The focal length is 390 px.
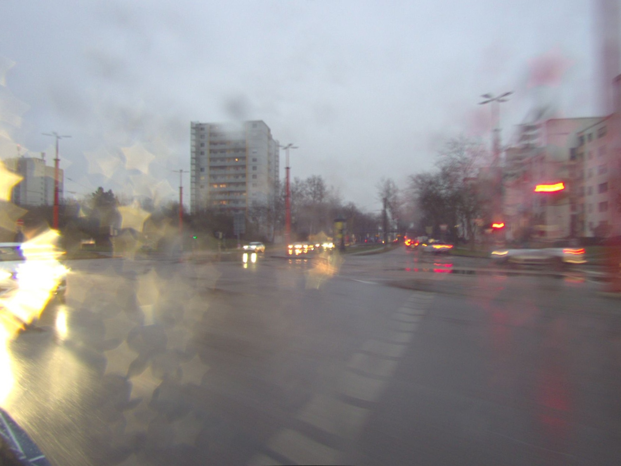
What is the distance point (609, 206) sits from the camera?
919 centimetres

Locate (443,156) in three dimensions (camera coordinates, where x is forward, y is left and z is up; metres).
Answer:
(53.90, -18.61, 10.40)

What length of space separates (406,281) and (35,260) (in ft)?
37.5

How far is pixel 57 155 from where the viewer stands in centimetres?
4070

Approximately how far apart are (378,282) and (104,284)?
9.73 m

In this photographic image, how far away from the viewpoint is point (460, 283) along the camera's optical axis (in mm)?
12261

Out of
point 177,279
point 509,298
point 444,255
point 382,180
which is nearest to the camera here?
point 509,298

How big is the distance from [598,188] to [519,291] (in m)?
62.7

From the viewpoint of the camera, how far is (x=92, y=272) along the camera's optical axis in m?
19.4

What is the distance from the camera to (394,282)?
12485 millimetres

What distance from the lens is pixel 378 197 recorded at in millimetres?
69892

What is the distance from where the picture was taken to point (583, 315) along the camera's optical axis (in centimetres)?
716

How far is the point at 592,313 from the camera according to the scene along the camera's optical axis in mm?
7202

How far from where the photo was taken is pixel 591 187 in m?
62.1

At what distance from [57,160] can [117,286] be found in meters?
35.2

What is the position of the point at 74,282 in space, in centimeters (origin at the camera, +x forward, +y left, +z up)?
(1452, 880, -180)

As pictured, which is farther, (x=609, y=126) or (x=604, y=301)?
(x=609, y=126)

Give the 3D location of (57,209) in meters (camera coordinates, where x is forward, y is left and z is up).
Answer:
(40.51, 26.35, 2.35)

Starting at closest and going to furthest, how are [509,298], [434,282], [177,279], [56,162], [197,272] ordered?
[509,298] < [434,282] < [177,279] < [197,272] < [56,162]

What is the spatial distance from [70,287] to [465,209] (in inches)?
1989

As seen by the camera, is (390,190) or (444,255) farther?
(390,190)

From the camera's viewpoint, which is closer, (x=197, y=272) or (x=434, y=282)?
(x=434, y=282)

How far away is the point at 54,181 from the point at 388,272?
125 feet
